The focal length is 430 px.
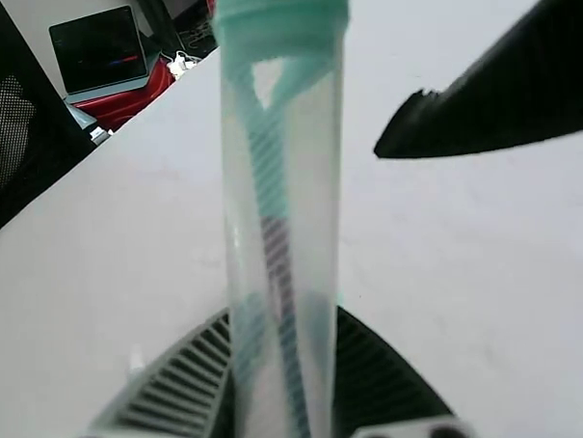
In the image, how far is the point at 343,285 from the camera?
295 millimetres

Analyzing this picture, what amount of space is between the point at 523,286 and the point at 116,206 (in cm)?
34.9

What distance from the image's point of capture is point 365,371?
95 mm

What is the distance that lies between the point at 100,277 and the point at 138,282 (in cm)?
3.9

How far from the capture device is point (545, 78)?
0.230ft

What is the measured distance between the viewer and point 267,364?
9.5 centimetres

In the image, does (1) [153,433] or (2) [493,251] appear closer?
(1) [153,433]

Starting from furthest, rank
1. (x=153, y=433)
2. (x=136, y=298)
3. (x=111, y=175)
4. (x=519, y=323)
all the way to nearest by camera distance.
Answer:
(x=111, y=175) > (x=136, y=298) > (x=519, y=323) > (x=153, y=433)

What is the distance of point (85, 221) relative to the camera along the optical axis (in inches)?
16.46

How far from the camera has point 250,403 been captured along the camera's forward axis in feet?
0.31

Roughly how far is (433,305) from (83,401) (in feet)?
0.78

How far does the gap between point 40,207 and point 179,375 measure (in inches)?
16.88

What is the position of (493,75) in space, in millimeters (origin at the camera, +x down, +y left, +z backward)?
(-25, -36, -77)

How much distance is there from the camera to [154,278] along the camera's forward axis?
1.136 feet

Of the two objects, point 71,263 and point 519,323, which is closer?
point 519,323

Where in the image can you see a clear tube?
[279,235]

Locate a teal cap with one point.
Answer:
[279, 13]

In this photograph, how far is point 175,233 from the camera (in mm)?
372

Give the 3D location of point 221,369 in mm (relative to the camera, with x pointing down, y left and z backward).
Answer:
(33, 16, -97)
